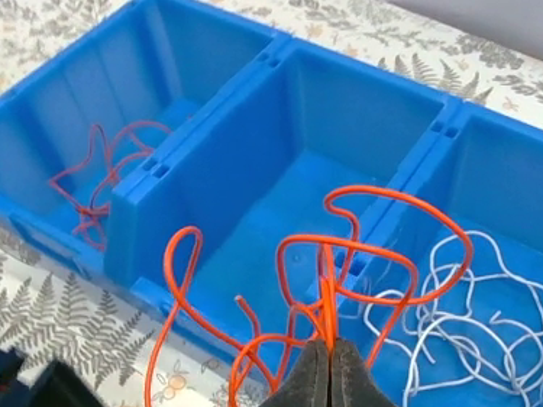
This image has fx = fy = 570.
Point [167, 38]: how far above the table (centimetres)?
about 7.2 cm
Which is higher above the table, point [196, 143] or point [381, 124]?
point [196, 143]
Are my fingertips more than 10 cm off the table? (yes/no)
yes
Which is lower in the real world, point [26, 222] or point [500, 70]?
point [500, 70]
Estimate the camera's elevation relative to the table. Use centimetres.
about 39.6 cm
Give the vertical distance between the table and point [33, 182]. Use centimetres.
about 4.5 cm
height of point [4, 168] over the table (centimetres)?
about 7.1 cm
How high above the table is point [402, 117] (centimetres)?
about 8.3 cm
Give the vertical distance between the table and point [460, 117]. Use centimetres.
about 11.2 cm
